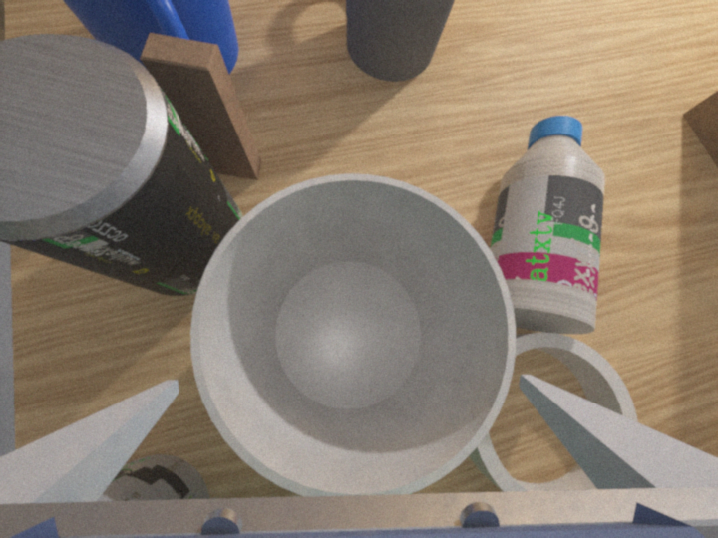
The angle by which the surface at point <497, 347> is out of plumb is 1°.
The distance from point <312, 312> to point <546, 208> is 14.1 centimetres.
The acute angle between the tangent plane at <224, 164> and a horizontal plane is 90°.
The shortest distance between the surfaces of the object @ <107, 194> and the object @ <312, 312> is 2.0 centimetres.
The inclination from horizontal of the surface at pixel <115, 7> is 88°.
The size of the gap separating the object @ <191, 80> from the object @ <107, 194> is 1.0 centimetres.
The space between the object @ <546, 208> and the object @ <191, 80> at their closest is 15.2 centimetres.
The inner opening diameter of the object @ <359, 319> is 11.4 centimetres.
